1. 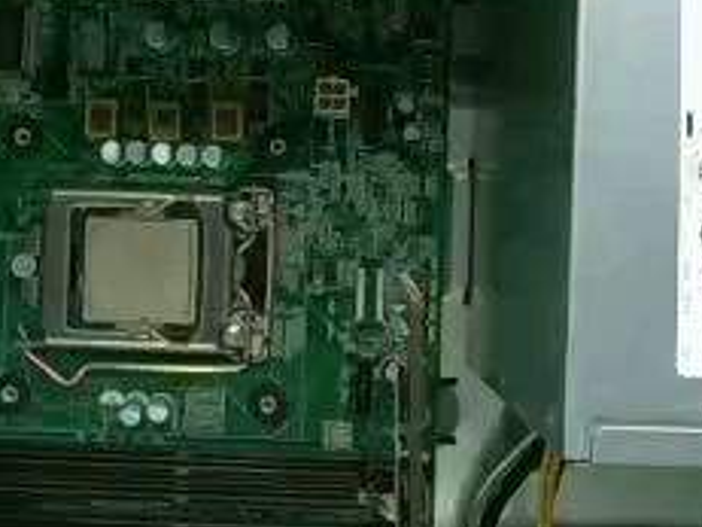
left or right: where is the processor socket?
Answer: left
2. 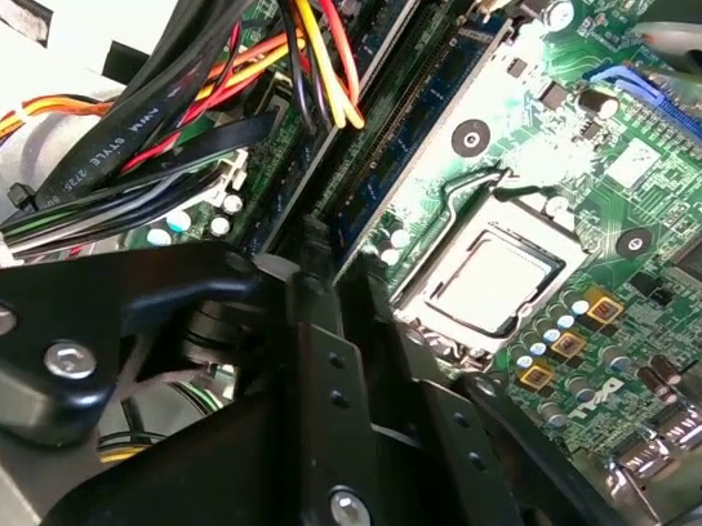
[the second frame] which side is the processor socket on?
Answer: right
